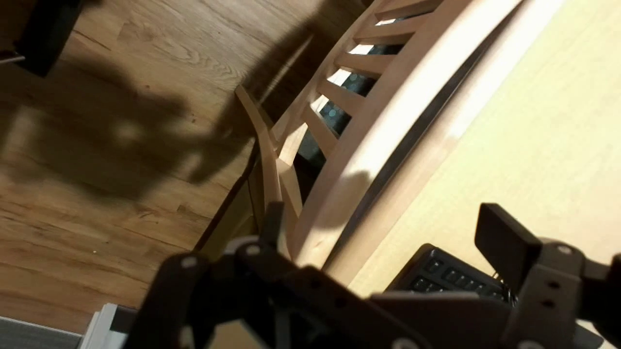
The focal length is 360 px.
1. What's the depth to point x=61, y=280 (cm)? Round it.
Maybe 118 cm.
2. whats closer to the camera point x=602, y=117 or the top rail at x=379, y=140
The top rail at x=379, y=140, by the look of it.
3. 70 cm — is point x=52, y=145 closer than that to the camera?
no
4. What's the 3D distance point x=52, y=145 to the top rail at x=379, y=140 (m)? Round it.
They're about 1.10 m apart.
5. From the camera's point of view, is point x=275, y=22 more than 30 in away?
yes
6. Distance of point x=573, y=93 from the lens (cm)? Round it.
Looks like 40 cm.
